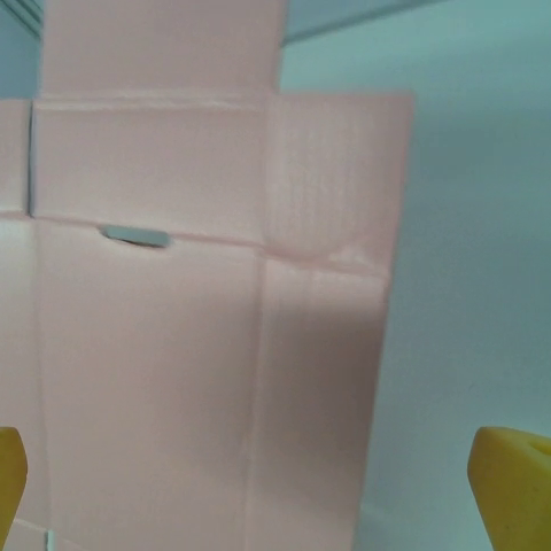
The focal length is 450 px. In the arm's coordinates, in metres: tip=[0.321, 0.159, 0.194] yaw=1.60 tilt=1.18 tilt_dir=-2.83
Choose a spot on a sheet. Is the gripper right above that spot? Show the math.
Sheet: pixel (154, 344)
Going straight down, the gripper lands at: (467, 532)
Offset right in the image ≈ -0.055 m
Offset up in the image ≈ 0.049 m
Image right, in the arm's axes = (cos(yaw), sin(yaw)) = (cos(1.60), sin(1.60)) = (-0.029, 1.000)
Image up, in the arm's axes = (-sin(yaw), cos(yaw)) = (-1.000, -0.029)
Move = offset right × image right + offset up × image up = -0.055 × (-0.029, 1.000) + 0.049 × (-1.000, -0.029) = (-0.047, -0.056) m
Goal = tip + move = (0.321, 0.159) + (-0.047, -0.056) = (0.274, 0.103) m
Length of the move = √((-0.047)² + (-0.056)²) = 0.073 m
Lined up (within 0.02 m)? 0.073 ≥ 0.02, so no
